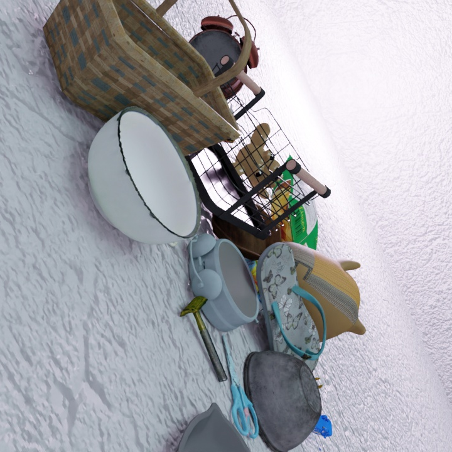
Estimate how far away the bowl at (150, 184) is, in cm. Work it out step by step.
Edge pixels: (143, 110), (144, 243)
Actual size ≈ 14.5 cm
Apparent size = √((144 − 143)² + (243 − 110)²) = 133 px
Focal length ≈ 580 px
Depth = focal length × actual size ÷ apparent size = 580 × 14.5 ÷ 133 = 63.2 cm
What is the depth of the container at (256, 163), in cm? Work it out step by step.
Edge pixels: (241, 71), (325, 197)
Actual size ≈ 22.4 cm
Apparent size = √((325 − 241)² + (197 − 71)²) = 151 px
Depth = focal length × actual size ÷ apparent size = 580 × 22.4 ÷ 151 = 86.0 cm
